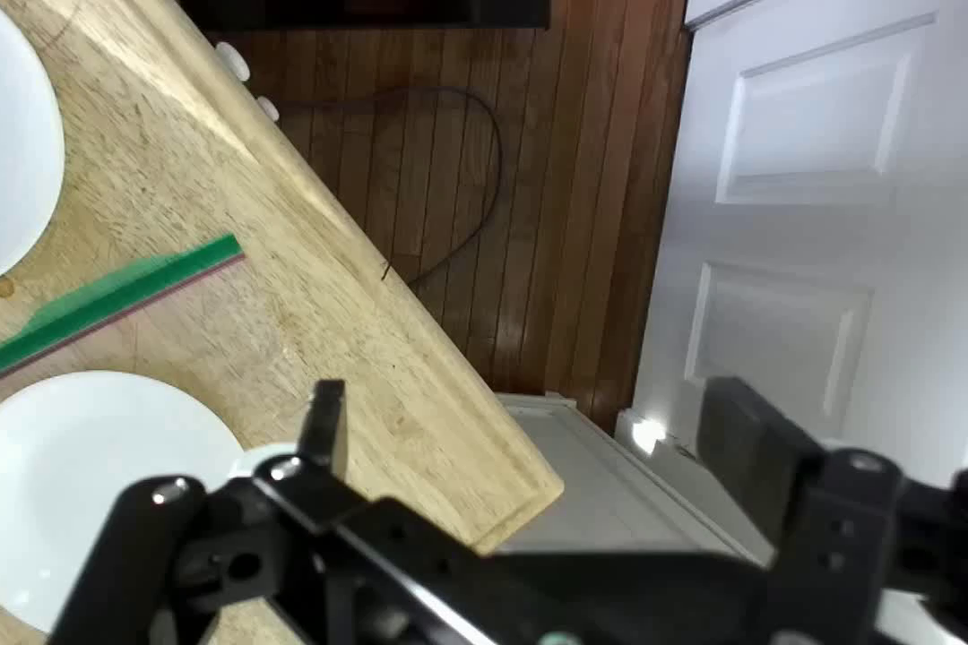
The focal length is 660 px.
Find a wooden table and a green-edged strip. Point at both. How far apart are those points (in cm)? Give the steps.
Wooden table: at (394, 358), depth ~ 40.6 cm
Green-edged strip: at (108, 310), depth ~ 38.4 cm
Difference in the image plane ~ 16.9 cm
Depth difference = 40.6 - 38.4 = 2.2 cm
Distance = sqrt(difference in the image plane**2 + depth difference**2) = sqrt(16.9**2 + 2.2**2) = 17.0 cm
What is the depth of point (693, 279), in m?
1.35
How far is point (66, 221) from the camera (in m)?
0.37
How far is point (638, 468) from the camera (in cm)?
108.6
